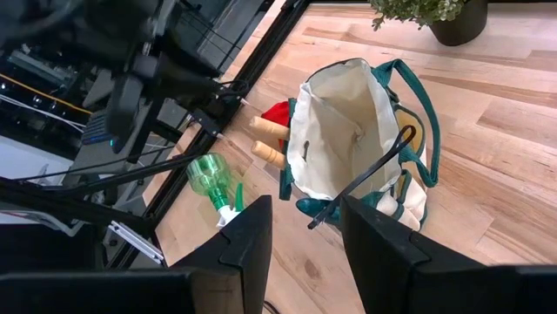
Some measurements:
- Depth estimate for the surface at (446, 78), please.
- It's roughly 416 mm from the lens.
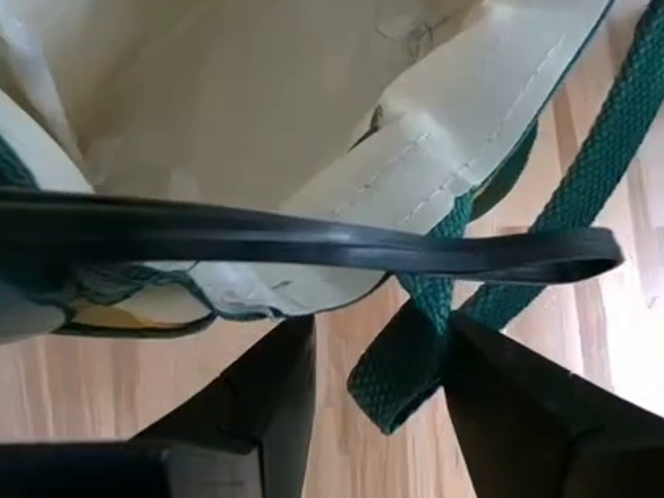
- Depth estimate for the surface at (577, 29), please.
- It's roughly 106 mm from the lens.
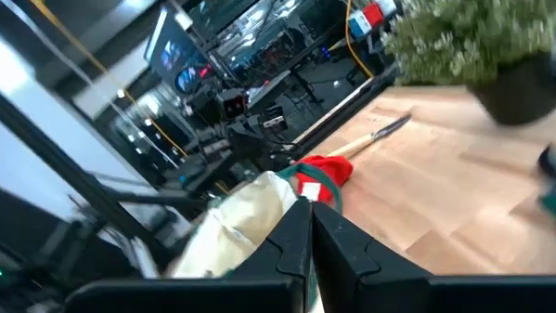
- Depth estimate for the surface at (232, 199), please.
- It's roughly 382 mm from the lens.
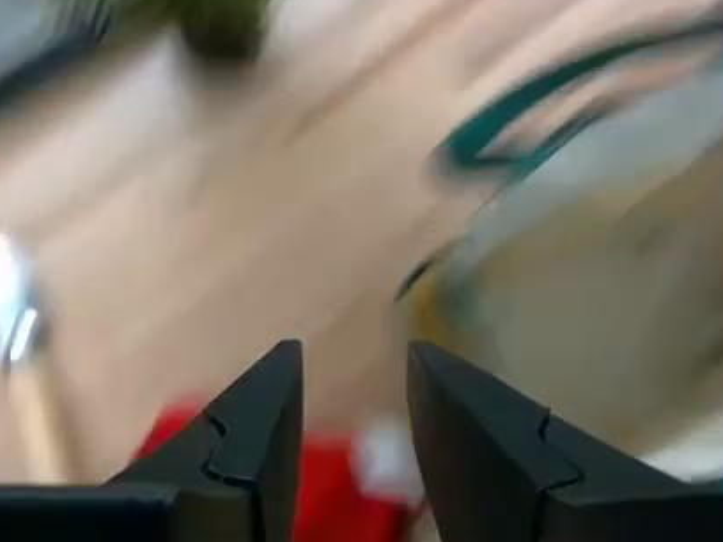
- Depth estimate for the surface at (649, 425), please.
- It's roughly 189 mm from the lens.
